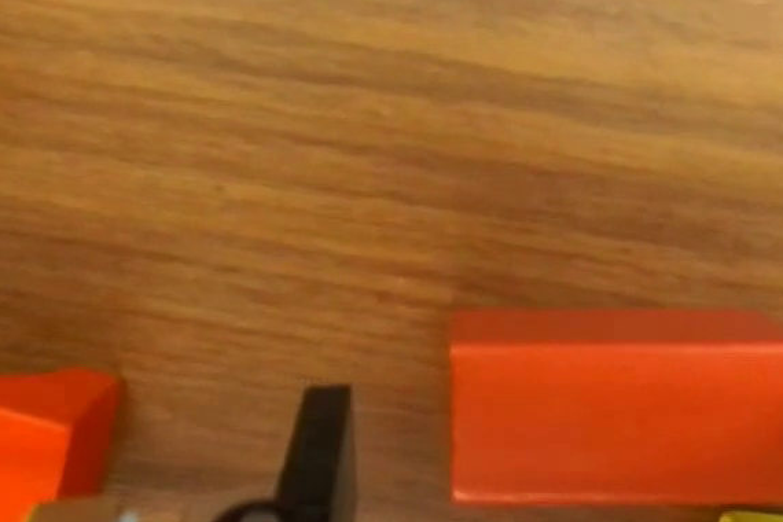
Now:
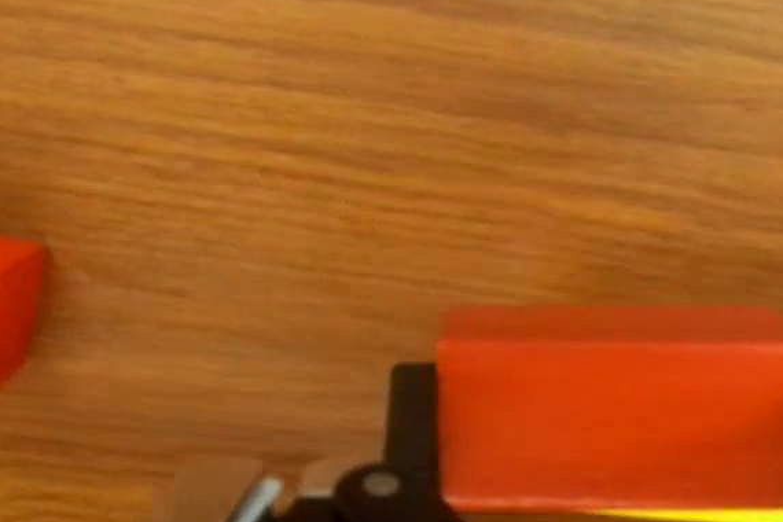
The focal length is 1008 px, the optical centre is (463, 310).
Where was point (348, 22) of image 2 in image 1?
[487, 128]
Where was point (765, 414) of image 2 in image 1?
moved
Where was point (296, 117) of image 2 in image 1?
[420, 235]
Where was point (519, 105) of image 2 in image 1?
[682, 226]
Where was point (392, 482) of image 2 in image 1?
on the gripper
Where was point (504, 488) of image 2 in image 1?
moved
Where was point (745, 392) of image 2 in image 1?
moved
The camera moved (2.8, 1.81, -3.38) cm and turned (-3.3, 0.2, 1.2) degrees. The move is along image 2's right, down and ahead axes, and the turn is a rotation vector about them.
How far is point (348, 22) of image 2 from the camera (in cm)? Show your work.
Match in image 1: (487, 128)
Lens distortion: small
Corrected for the turn = (487, 128) rotated by (3.3, -0.2, -1.2) degrees = (479, 67)
Shift in x = 479 − 348 = 131 px
Pixels from centre = 479 − 463 = 16 px
Depth = (focal length × move right − pixels from centre × move ahead) ÷ shift = (1008 × 2.8 − 16 × (-3.38)) ÷ 131 = (2822.4 − (-54.08)) ÷ 131 = 2876.48 ÷ 131 = 22.0 cm
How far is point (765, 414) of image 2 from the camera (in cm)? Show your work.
Match in image 1: it moved, so can't triangulate
Depth ≈ 15.9 cm
